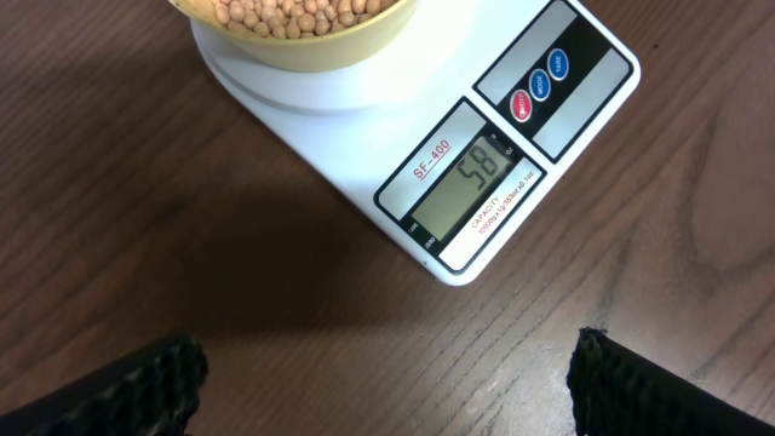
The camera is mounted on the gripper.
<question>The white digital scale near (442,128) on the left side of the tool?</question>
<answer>No</answer>
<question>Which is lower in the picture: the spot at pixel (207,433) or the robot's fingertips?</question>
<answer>The spot at pixel (207,433)</answer>
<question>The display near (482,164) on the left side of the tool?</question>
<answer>No</answer>
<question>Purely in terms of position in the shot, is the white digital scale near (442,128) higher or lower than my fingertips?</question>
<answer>Higher</answer>
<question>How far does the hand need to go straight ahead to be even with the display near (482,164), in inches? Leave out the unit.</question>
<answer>4.1</answer>
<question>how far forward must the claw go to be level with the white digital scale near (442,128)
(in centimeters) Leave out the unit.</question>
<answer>11.2</answer>
